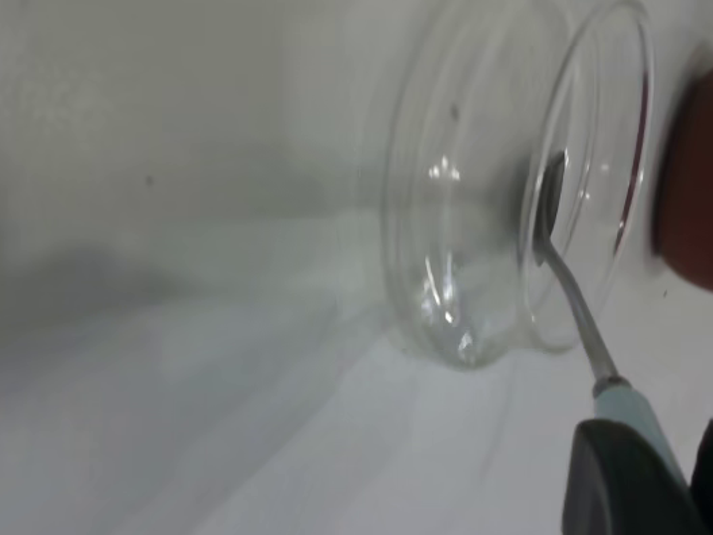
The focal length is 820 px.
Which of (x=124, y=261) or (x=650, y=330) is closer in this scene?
(x=124, y=261)

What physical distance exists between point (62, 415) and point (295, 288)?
46 millimetres

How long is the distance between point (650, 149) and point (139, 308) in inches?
9.01

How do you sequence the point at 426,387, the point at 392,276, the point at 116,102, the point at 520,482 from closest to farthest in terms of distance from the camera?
the point at 116,102, the point at 392,276, the point at 426,387, the point at 520,482

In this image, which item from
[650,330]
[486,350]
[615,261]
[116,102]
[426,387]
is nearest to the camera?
[116,102]

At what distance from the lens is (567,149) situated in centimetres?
22.4

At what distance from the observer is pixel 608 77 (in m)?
0.237

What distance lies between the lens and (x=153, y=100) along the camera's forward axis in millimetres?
102

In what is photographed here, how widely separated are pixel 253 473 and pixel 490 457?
0.359 ft

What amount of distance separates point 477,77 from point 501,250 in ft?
0.161

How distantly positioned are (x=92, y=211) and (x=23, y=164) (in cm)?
1.1

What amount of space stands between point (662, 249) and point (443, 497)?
0.560 ft

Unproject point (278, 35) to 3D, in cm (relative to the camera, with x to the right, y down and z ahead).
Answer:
(-1.1, -3.3, 11.9)

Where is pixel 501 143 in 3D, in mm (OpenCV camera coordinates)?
(33, -28, 189)

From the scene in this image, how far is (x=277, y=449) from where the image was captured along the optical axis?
0.462 feet

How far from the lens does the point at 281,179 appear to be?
126 millimetres

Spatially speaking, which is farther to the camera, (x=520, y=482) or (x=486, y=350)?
(x=520, y=482)

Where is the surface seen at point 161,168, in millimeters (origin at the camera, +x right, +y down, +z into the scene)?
(-25, -13, 106)

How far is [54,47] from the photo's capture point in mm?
90

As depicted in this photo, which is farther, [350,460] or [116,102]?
[350,460]

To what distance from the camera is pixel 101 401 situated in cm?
10.7

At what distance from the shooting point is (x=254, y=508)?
0.139 m

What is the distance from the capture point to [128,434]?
4.35 inches
